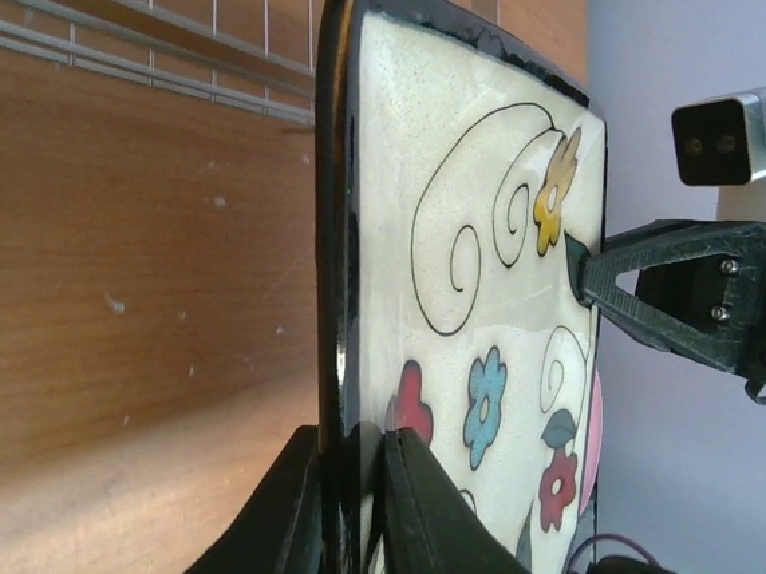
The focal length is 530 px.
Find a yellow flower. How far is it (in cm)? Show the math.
Pixel: (561, 166)
Opposite edges: (538, 251), (566, 141)
Apparent size = sqrt((566 - 538)^2 + (251 - 141)^2) = 114 px
Actual size ≈ 4.0 cm
Depth = focal length * actual size / apparent size = 530 * 4.0 / 114 = 18.6 cm
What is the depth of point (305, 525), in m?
0.065
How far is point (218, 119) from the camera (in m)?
0.263
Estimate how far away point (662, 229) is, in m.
0.243
